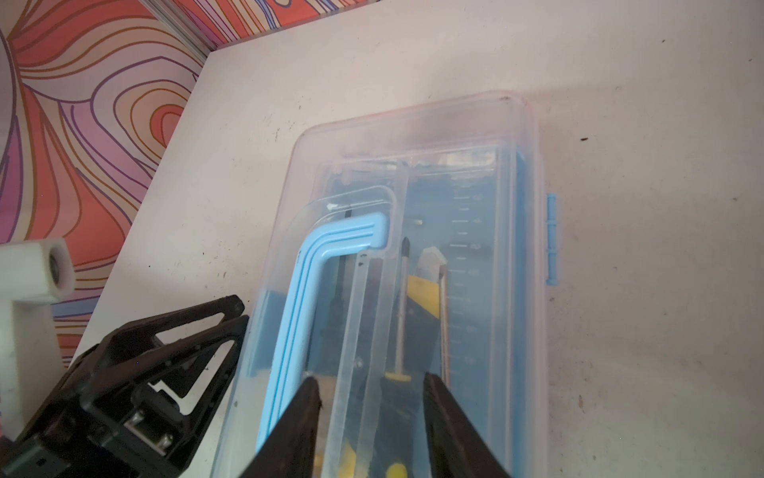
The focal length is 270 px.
Q1. how far left-right is the blue handle at x=316, y=245 relative to the hand
A: right: 2.6cm
B: left: 2.6cm
A1. B

Q2. Along the line the hand is pointing, how far ahead of the fingertips does the blue handle at x=316, y=245 lie?
A: 0.7cm
B: 3.1cm
C: 1.5cm
D: 6.7cm
A2. D

Q3. Looking at the wrist camera feed, what's the up/down separation between the blue handle at x=316, y=245 and the gripper's pointing line?
A3. Up: 1.9cm

